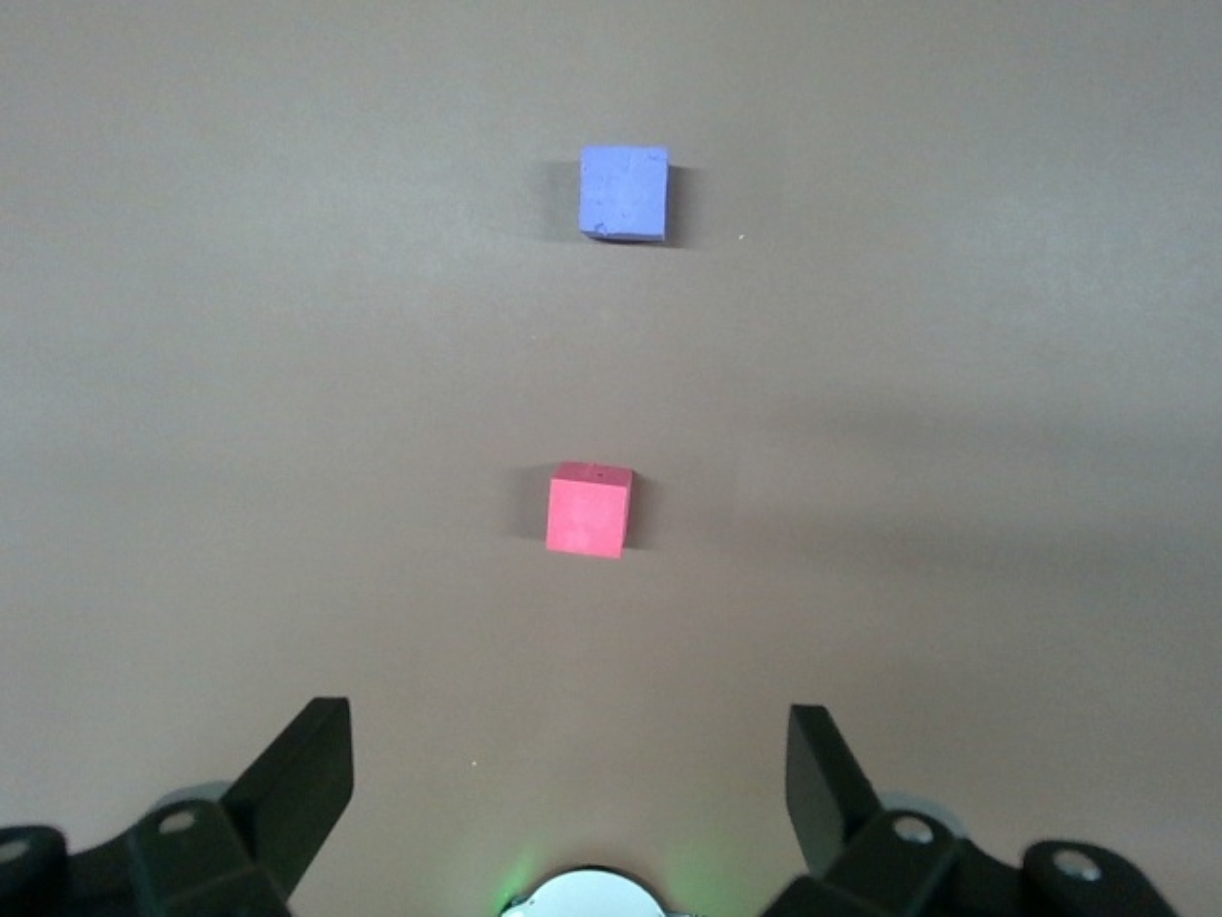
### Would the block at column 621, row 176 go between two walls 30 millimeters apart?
No.

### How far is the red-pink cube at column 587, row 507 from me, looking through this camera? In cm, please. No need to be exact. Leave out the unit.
57

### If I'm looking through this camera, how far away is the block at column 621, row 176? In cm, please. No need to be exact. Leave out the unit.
52

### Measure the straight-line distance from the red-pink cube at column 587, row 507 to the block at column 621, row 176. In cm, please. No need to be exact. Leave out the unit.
24

